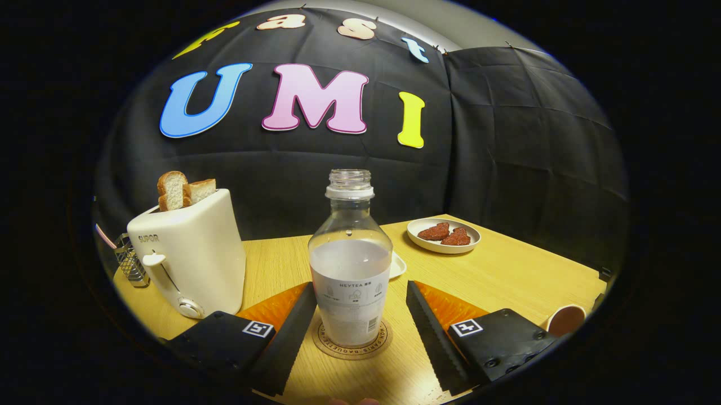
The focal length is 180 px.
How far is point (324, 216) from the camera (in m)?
0.574
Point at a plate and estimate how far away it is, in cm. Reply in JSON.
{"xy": [425, 243], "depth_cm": 38.4}
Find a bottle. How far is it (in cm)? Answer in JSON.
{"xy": [350, 264], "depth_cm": 10.7}
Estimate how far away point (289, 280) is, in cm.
26.8
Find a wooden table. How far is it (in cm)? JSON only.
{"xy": [507, 275], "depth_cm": 25.9}
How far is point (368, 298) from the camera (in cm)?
11.5
